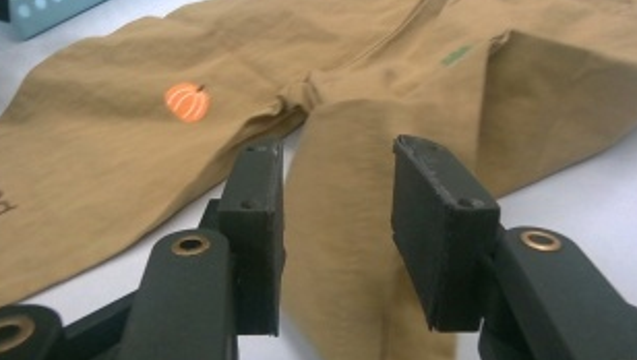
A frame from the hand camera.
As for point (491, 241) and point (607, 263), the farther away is point (607, 263).
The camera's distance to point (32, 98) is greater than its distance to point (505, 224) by 0.10 meters.
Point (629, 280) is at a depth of 0.17 meters.
